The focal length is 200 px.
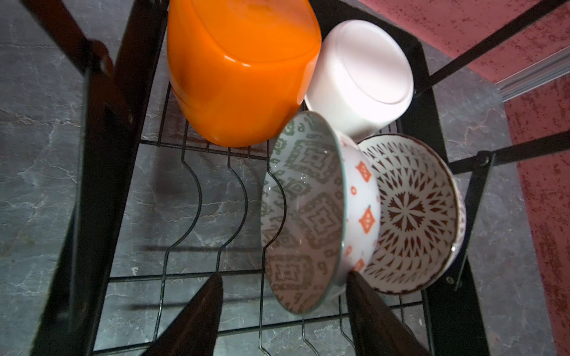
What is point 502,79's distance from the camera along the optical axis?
18.26 inches

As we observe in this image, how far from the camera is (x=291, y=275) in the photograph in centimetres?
14.7

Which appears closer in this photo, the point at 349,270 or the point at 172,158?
the point at 349,270

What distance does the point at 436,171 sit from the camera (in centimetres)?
13.2

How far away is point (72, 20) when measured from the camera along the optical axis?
0.068 meters

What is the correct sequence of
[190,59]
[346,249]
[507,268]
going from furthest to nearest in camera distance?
1. [507,268]
2. [190,59]
3. [346,249]

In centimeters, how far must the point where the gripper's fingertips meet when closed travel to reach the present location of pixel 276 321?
10.9

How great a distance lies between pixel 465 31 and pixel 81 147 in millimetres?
582

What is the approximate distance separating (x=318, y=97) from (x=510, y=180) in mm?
430

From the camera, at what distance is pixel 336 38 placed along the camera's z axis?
176mm

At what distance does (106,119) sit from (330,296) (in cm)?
13.2

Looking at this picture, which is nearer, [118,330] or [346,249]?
[346,249]

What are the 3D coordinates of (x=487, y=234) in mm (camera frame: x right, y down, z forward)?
(316, 88, 306)

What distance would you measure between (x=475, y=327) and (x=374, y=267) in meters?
0.096

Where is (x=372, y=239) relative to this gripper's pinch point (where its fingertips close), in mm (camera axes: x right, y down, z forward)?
(45, -21, 2)

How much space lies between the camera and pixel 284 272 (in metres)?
0.150

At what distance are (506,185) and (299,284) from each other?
450 mm

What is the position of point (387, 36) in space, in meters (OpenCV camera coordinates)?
(0.108, -0.130, 0.203)

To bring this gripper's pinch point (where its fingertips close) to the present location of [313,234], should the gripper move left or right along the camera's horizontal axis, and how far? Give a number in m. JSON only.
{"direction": "right", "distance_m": 0.028}

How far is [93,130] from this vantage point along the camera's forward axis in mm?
84

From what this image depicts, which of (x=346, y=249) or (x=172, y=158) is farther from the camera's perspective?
(x=172, y=158)

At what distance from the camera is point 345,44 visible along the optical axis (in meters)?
0.177

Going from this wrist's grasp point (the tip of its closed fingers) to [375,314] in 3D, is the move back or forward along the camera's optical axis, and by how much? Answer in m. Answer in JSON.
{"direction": "back", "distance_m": 0.029}

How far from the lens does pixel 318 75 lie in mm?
182

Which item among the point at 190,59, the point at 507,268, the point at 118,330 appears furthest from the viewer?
the point at 507,268

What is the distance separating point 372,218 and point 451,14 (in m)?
0.471

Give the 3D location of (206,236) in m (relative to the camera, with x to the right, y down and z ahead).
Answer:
(-0.065, 0.051, 0.173)
